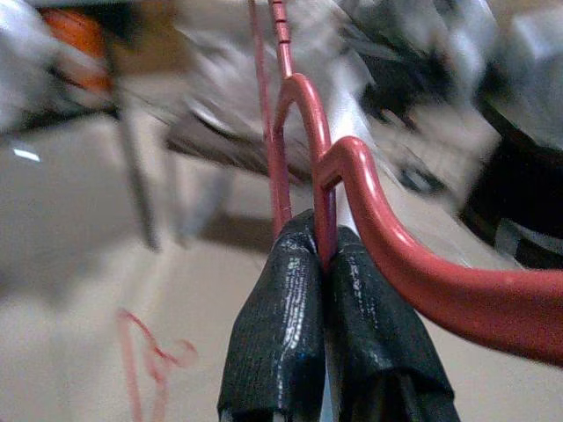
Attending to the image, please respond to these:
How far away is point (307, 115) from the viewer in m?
0.091

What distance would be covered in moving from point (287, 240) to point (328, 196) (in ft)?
0.044

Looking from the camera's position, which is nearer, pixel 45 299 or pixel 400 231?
pixel 400 231

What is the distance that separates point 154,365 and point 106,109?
23.54 inches

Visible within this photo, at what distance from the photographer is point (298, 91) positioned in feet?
0.321

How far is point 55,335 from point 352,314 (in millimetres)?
1006

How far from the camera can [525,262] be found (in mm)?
1194

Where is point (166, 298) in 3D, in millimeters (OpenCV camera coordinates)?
(-315, 240, 953)

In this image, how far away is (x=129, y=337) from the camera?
2.852 feet

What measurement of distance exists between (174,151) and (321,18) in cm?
45.1

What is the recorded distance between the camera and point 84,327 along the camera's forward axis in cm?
86.9

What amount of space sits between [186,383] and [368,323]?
880mm

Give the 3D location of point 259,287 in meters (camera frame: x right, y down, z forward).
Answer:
(-0.005, 0.015, 0.068)

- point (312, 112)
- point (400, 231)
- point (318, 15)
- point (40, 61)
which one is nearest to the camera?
point (400, 231)

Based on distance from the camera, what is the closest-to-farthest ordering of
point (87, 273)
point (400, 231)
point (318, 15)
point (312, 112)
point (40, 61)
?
point (400, 231) → point (312, 112) → point (40, 61) → point (318, 15) → point (87, 273)

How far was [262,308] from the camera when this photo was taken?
0.205 feet

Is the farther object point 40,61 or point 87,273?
point 87,273

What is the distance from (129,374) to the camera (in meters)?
0.815

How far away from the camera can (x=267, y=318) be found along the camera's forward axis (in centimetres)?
6.0

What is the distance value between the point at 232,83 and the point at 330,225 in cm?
75.6

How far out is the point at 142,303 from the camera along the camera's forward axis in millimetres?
929

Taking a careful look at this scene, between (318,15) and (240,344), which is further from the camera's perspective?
(318,15)

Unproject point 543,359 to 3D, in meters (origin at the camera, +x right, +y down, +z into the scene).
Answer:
(0.047, 0.028, 0.065)
